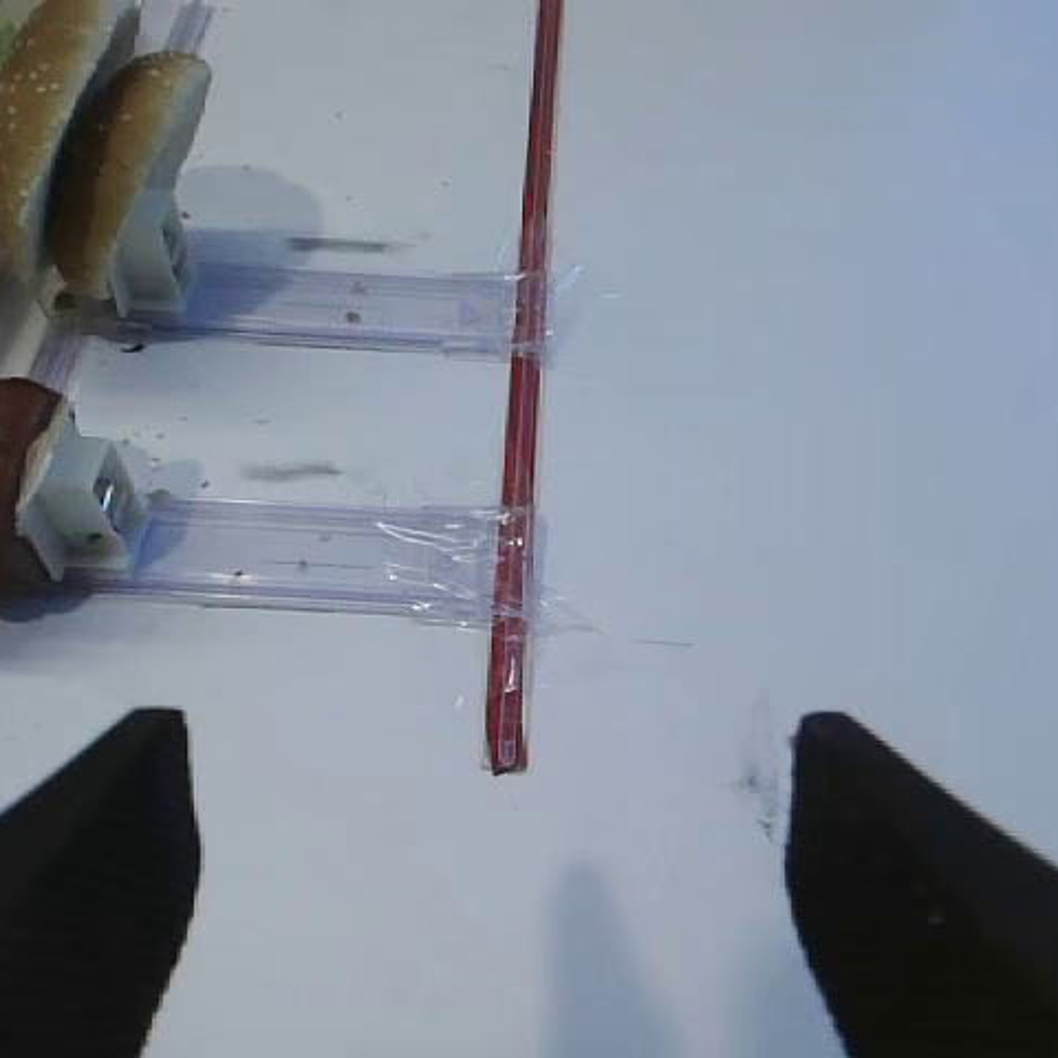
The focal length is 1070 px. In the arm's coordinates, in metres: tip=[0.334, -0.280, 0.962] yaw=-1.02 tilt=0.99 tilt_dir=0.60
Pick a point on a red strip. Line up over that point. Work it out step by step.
Red strip: pixel (523, 406)
Where the gripper would land: (533, 1039)
Gap right in the picture: about 0.000 m
Gap up in the picture: about 0.197 m
Picture right, in the arm's axes = (cos(yaw), sin(yaw)) = (cos(-1.02), sin(-1.02)) = (0.523, -0.852)
Picture up, in the arm's axes = (-sin(yaw), cos(yaw)) = (0.852, 0.523)
Move = gap right * picture right + gap up * picture up = 0.000 * (0.523, -0.852) + 0.197 * (0.852, 0.523) = (0.168, 0.103) m
Target = tip + move = (0.334, -0.280) + (0.168, 0.103) = (0.502, -0.177) m
Length of the move = sqrt(0.168^2 + 0.103^2) = 0.197 m
Lined up before moving (within 0.02 m)? 0.197 >= 0.02, so no
